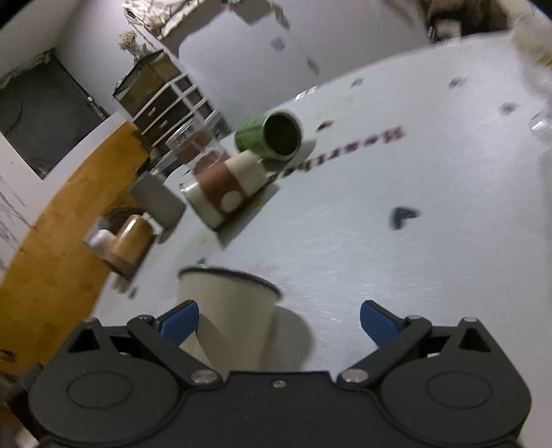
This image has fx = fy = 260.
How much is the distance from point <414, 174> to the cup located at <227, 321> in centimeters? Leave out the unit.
20.4

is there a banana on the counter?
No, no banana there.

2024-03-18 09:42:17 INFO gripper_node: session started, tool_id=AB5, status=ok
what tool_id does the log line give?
AB5

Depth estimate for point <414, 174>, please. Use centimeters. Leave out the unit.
21.5

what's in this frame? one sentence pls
A black two-fingered gripper is over a pale countertop with a few cup-like objects on it and some blurry containers in the background.

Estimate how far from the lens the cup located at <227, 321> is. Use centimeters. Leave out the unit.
14.9

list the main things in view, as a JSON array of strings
["black gripper fingers", "pale grey-green cup", "brown and cream cup", "dark green cup", "pale countertop", "brown jar", "grey container"]

